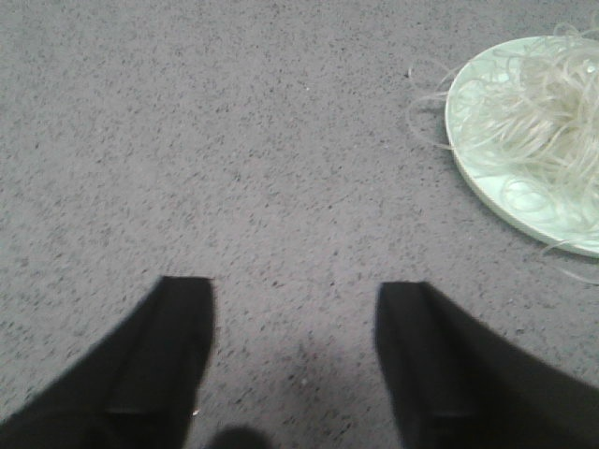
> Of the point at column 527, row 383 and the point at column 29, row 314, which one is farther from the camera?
the point at column 29, row 314
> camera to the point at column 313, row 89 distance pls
~35 centimeters
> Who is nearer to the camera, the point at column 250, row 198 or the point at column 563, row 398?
the point at column 563, row 398
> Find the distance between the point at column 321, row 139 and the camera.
~33 centimeters
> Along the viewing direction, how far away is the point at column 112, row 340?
~9 centimeters
